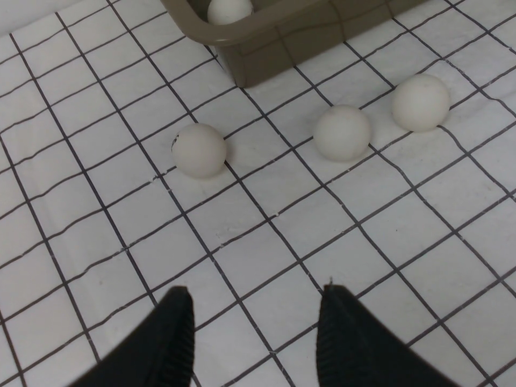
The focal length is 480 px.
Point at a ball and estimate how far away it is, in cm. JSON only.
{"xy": [198, 147], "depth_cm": 33.8}
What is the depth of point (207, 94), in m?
0.401
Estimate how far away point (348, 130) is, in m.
0.334
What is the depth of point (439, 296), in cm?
30.5
